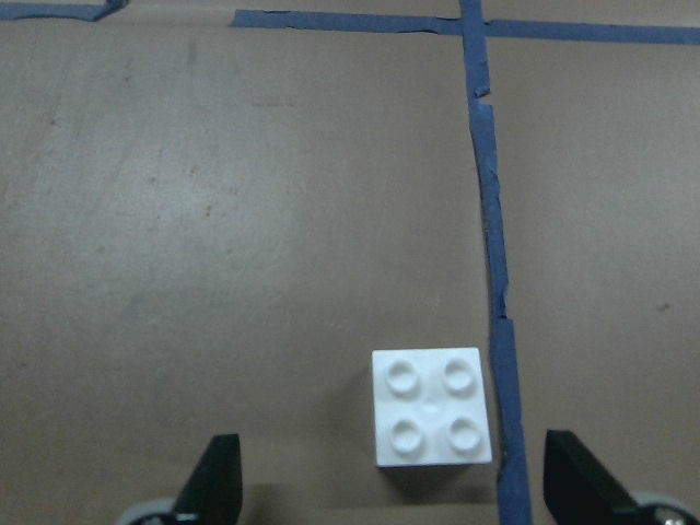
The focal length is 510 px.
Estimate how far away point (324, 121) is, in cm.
20.5
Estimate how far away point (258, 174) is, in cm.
19.6
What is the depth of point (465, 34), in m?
0.22
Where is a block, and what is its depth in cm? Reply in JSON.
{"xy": [431, 421], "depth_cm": 14.2}
